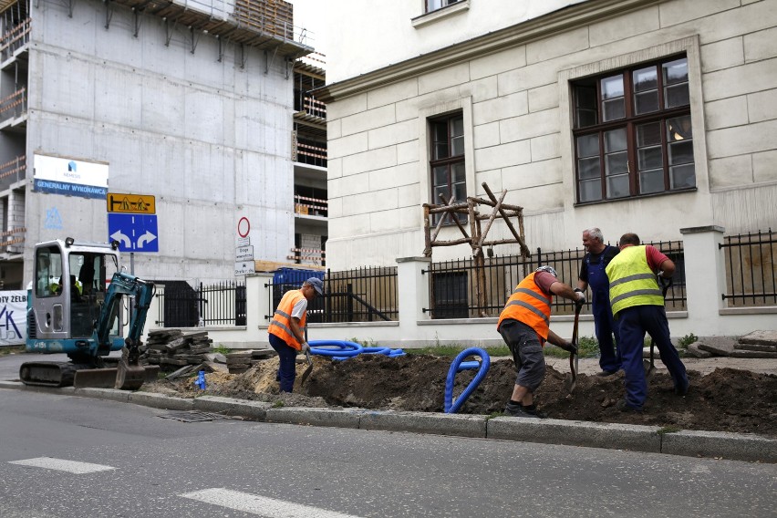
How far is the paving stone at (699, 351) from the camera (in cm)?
1103.1
